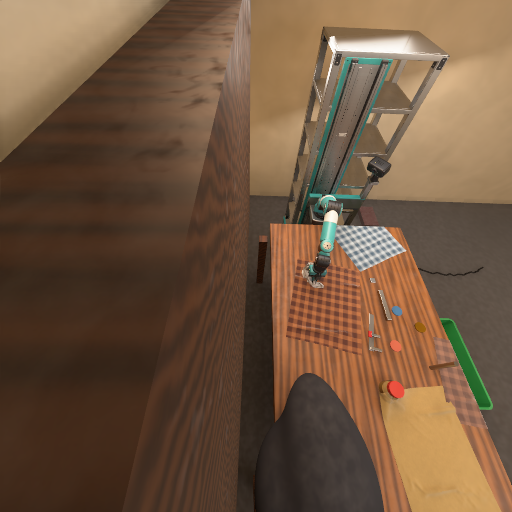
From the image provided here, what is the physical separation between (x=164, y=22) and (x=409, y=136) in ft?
8.66

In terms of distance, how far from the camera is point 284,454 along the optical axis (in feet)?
2.77

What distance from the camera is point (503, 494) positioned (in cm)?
87.1

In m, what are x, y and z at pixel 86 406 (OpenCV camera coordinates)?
(-0.058, 0.051, 0.075)

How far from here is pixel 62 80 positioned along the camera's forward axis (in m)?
0.23

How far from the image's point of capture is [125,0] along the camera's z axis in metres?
0.33

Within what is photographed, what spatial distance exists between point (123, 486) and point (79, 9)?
0.42m

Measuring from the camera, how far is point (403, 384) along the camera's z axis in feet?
3.50

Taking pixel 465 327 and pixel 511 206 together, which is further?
pixel 511 206

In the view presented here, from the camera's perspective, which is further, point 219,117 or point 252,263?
point 252,263

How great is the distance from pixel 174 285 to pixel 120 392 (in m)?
0.04

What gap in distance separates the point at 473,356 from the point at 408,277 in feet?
4.12

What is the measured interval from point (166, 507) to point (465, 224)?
3715 millimetres

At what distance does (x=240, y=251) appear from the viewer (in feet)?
2.04

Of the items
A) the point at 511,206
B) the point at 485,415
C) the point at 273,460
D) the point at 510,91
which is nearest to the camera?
the point at 273,460

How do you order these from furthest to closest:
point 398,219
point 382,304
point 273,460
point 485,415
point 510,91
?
point 398,219 > point 510,91 > point 485,415 > point 382,304 > point 273,460

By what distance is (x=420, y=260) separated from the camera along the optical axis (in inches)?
94.23

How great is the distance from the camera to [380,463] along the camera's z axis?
90.9cm

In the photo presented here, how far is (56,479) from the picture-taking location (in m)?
0.07

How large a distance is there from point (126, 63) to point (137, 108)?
10.5 cm

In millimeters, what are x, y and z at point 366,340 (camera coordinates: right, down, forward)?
(588, 450, 1172)

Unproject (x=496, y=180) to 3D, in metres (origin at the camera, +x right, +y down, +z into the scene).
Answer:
(2.851, -0.895, 2.610)

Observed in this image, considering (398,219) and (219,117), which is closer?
(219,117)
